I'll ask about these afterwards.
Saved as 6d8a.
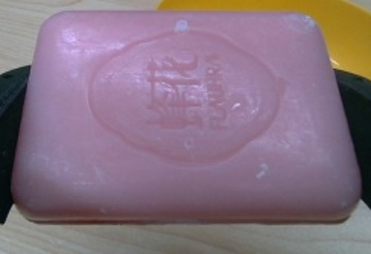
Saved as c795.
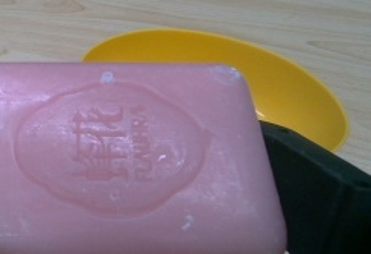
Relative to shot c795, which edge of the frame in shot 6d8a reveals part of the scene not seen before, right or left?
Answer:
Left.
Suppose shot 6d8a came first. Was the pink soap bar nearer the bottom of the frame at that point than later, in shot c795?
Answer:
No.
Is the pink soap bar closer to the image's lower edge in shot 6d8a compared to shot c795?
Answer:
No.
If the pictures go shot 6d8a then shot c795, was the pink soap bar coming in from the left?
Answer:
No.
